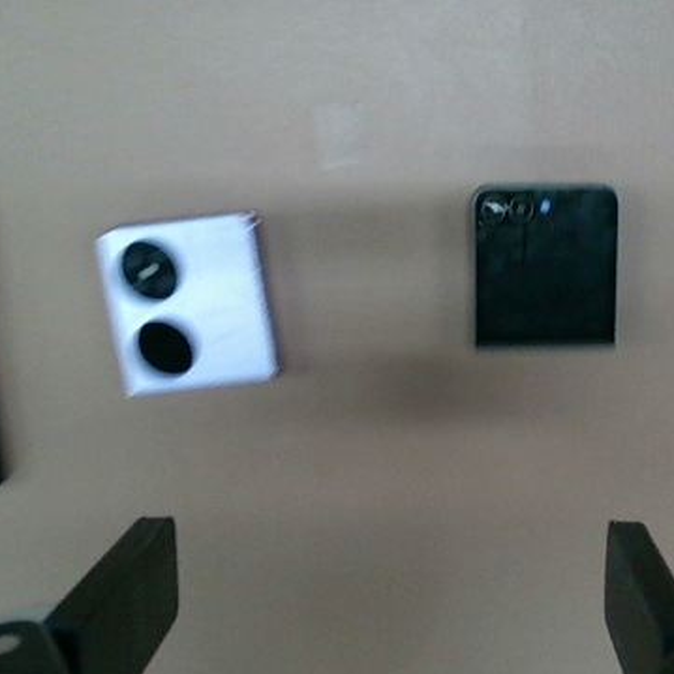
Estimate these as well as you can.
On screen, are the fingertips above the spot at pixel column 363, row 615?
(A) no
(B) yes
(B)
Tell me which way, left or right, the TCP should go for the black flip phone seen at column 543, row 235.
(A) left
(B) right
(B)
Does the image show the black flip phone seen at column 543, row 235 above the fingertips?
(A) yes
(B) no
(A)
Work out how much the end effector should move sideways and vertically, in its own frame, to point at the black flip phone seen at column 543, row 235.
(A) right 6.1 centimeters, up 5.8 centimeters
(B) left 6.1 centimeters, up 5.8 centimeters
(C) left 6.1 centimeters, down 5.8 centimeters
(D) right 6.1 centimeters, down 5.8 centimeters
(A)
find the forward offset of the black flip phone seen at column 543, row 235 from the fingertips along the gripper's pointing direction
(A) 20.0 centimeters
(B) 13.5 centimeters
(A)
